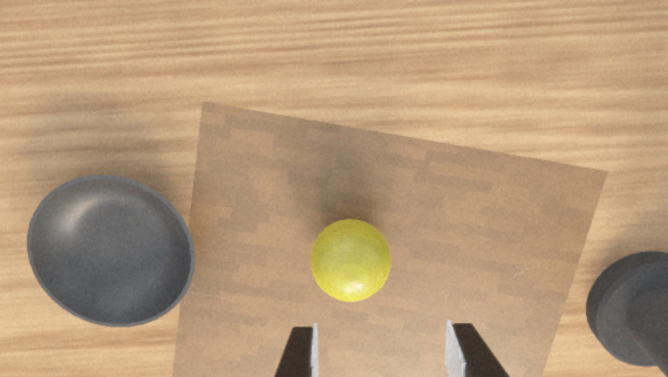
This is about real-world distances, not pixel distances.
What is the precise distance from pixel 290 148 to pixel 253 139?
0.027 metres

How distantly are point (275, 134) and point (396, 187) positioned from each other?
9.6cm

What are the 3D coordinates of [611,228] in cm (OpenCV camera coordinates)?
(20.9, 3.0, 40.4)

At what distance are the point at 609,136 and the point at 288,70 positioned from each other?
234 millimetres

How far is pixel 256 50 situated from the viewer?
1.191 feet

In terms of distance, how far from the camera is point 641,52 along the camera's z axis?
36.1 cm

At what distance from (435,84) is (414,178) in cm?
7.0

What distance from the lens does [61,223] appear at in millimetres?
391

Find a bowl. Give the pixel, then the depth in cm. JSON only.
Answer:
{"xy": [110, 251], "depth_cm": 40.7}

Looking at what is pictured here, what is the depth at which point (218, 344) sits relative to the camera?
438mm

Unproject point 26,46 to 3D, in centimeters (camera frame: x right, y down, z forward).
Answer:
(-20.9, -9.7, 36.3)

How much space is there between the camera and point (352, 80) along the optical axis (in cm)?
36.9

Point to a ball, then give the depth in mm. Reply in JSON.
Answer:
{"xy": [350, 260], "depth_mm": 353}

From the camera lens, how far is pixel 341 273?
354mm

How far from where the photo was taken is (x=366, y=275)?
356 mm

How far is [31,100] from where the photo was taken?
37.5 cm
